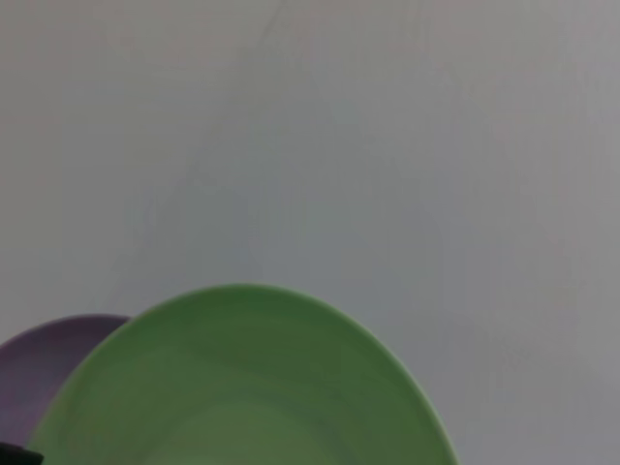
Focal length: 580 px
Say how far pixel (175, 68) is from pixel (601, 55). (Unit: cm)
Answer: About 44.5 cm, straight-line.
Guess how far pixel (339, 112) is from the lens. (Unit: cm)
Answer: Around 61.7 cm.
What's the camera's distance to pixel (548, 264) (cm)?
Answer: 54.8 cm.
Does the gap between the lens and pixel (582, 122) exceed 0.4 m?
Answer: Yes.
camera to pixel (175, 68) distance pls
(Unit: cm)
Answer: It's about 65.4 cm away.
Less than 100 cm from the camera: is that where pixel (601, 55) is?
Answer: Yes.
